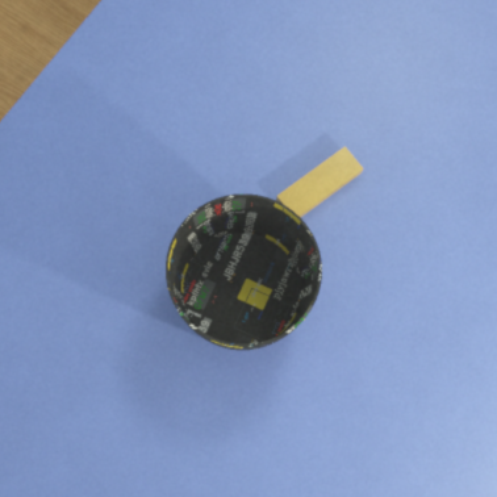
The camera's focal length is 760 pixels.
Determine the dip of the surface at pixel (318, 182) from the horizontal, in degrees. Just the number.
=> 0
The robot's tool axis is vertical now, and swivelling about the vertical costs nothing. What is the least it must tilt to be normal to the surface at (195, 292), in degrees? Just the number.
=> 0
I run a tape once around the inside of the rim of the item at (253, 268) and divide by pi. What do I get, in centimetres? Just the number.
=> 13.4
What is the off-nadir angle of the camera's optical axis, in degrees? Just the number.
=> 14
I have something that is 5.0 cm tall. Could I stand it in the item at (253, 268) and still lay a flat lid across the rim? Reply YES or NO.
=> YES.
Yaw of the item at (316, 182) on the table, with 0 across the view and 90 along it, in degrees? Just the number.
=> 37
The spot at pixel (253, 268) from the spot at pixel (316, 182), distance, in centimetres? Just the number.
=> 11.0
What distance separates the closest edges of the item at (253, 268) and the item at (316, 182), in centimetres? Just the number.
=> 2.6
